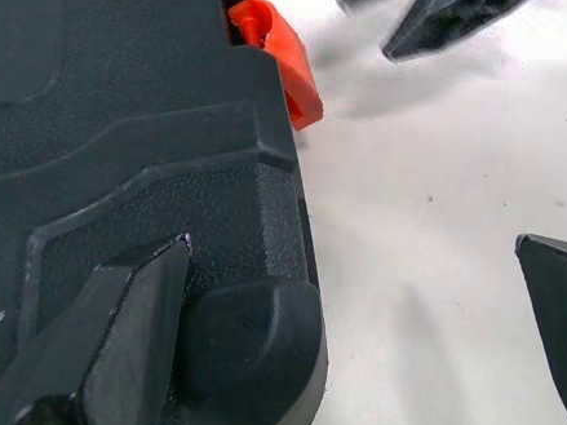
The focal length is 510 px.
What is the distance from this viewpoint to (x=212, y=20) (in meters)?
0.146

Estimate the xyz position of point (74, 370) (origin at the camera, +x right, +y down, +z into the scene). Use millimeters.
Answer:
(-25, 19, 62)

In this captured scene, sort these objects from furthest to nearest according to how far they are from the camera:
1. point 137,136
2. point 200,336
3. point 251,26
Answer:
point 251,26
point 137,136
point 200,336

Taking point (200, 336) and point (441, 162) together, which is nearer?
point (200, 336)

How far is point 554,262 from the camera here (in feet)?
0.289

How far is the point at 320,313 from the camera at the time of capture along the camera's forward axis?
97 mm

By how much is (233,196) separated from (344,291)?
0.060 m

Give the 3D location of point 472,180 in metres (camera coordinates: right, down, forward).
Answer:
(0.066, -0.011, 0.176)

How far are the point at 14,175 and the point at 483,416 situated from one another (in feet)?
0.436

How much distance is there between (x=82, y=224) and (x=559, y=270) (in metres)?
0.094

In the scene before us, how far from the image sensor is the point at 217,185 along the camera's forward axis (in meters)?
0.112

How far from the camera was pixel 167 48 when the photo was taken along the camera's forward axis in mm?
139

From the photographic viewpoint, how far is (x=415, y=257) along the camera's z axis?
0.526 feet

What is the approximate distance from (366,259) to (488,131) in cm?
7.3

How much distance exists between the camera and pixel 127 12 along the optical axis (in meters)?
0.148

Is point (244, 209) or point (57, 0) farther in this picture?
point (57, 0)

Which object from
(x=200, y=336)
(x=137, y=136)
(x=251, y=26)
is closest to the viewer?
(x=200, y=336)

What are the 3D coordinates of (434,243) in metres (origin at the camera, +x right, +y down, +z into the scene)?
(0.049, 0.010, 0.163)

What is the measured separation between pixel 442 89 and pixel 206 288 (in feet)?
0.459

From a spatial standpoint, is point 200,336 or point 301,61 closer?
point 200,336

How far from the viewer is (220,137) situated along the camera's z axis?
0.119 m

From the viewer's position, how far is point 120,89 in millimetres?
132

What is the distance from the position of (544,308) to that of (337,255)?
7.6cm
